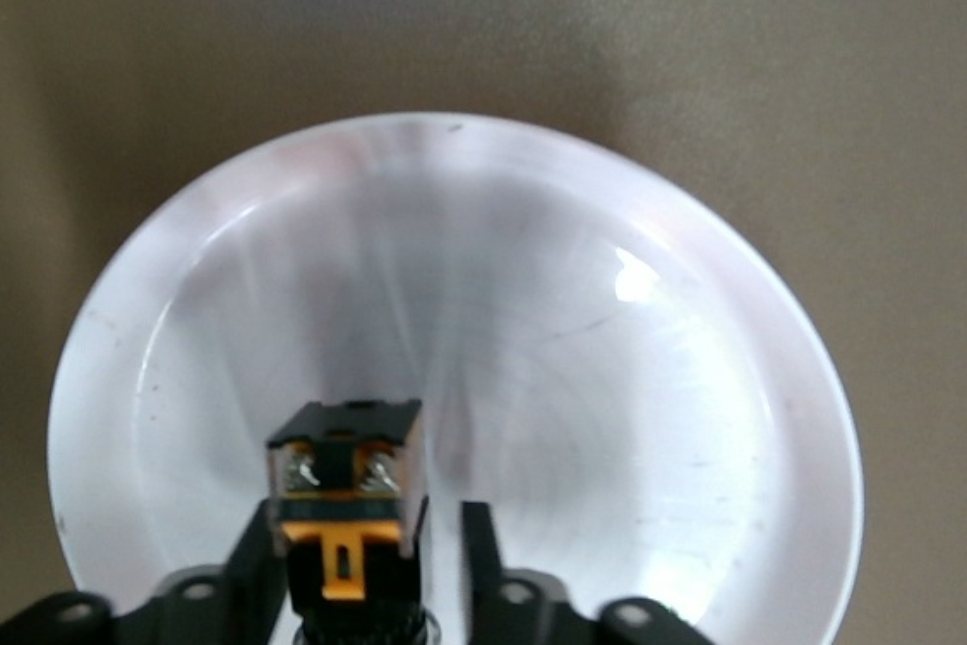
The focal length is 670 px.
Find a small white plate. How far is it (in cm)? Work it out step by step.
Pixel: (630, 386)
Edge pixels: (73, 324), (858, 455)
Size in pixels = √((858 - 73)² + (455 - 324)²) = 796 px
Physical size ≈ 17.4 cm
Depth = focal length × physical size / size in pixels = 670 × 17.4 / 796 = 14.6 cm
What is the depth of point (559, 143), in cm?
12.8
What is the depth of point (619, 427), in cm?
15.9
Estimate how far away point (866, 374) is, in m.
0.151
